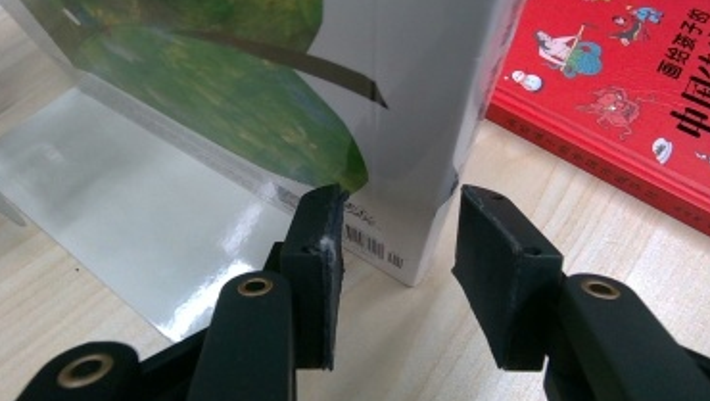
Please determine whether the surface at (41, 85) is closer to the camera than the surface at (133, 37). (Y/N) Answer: N
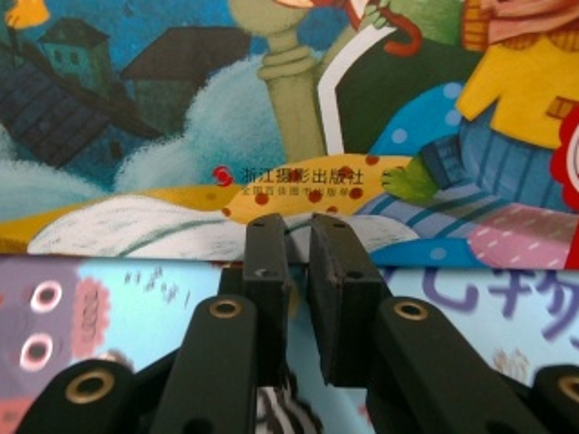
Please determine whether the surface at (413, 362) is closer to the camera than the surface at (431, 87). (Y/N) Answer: Y
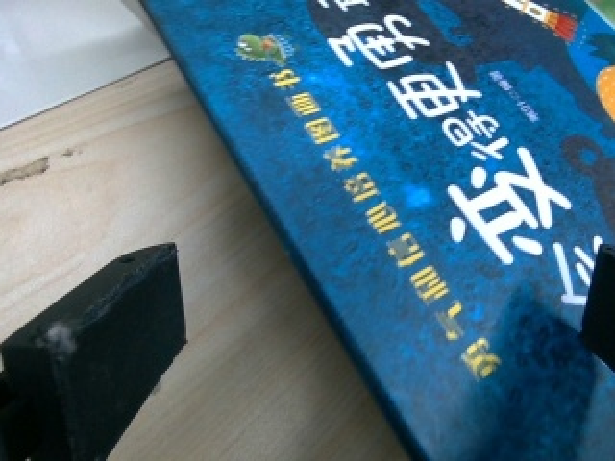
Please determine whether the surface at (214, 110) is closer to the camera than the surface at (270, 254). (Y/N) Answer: Y
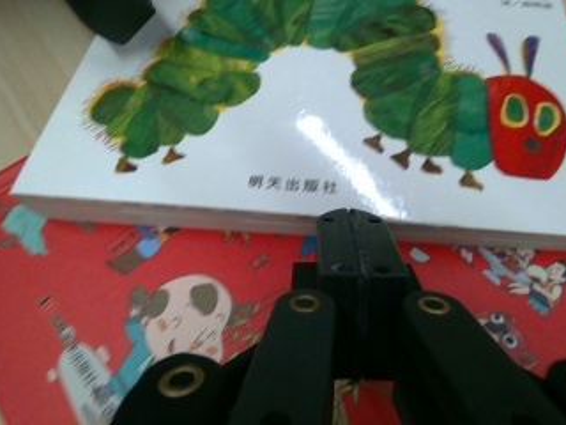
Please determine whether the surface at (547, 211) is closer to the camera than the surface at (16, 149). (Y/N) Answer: Y
